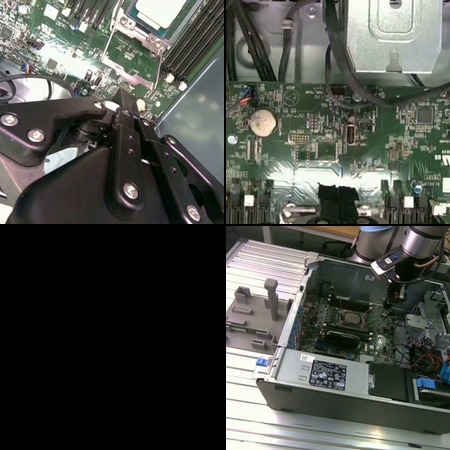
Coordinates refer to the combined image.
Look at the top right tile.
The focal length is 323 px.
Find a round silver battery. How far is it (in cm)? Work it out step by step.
Position in the image: (261, 119)
Edges: (253, 132), (273, 111)
Size in the image = √((273 − 253)² + (132 − 111)²) = 29 px
Physical size ≈ 2.2 cm
Depth = focal length × physical size ÷ size in the image = 323 × 2.2 ÷ 29 = 24.5 cm
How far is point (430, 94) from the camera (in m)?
0.238
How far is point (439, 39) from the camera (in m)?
0.163
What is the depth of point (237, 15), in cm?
25.3
